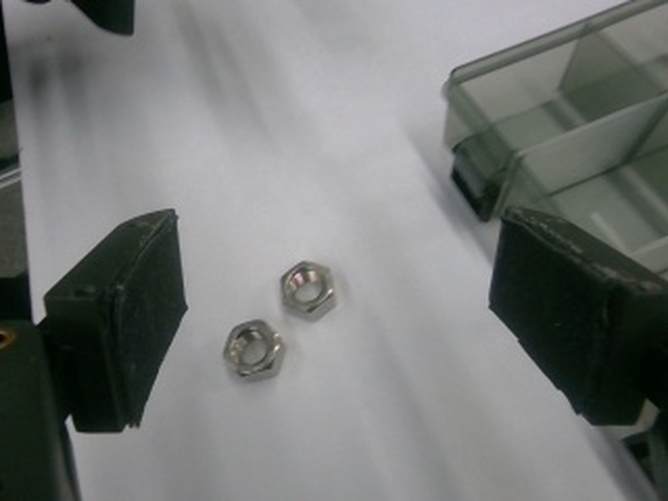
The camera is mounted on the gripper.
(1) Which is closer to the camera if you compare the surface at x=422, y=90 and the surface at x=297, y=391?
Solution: The surface at x=297, y=391
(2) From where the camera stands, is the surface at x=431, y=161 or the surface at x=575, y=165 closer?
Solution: The surface at x=575, y=165
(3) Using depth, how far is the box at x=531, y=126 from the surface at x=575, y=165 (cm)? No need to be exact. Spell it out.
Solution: Four centimetres
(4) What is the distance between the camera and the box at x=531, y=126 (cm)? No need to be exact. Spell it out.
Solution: Twenty-two centimetres
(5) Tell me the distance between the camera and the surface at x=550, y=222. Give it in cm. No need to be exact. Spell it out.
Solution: Nine centimetres
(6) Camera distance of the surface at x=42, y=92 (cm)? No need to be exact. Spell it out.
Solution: Twenty-seven centimetres
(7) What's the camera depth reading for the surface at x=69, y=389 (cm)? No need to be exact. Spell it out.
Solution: Seven centimetres
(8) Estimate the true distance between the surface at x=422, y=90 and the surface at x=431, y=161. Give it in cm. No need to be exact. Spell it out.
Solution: Five centimetres
